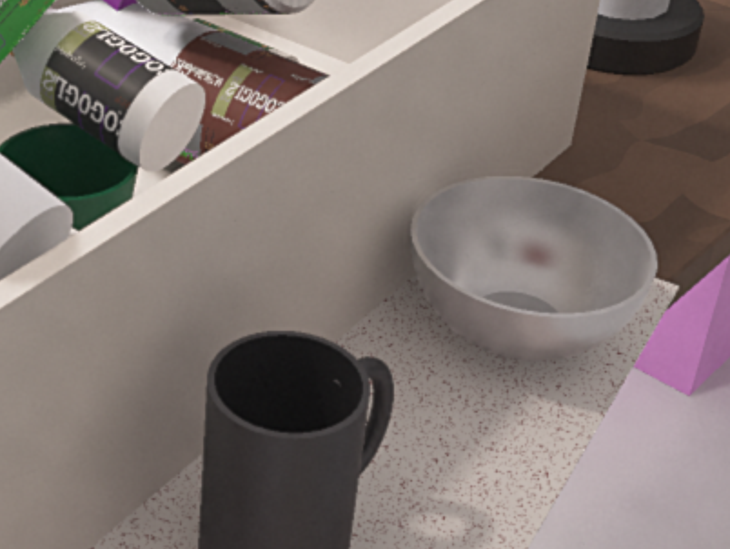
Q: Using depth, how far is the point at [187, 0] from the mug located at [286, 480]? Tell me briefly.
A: Somewhere around 14.2 in.
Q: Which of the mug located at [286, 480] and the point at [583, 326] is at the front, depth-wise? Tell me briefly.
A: The mug located at [286, 480], it seems.
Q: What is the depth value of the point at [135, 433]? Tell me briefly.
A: 26.3 in.
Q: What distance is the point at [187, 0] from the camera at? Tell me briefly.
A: It's 33.8 in away.
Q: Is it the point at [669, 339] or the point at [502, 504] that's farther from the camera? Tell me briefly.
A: That's the point at [669, 339].
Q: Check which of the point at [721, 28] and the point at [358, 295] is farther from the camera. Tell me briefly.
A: the point at [721, 28]
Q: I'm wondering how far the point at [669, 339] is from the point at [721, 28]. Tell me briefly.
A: Looks like 44.6 in.
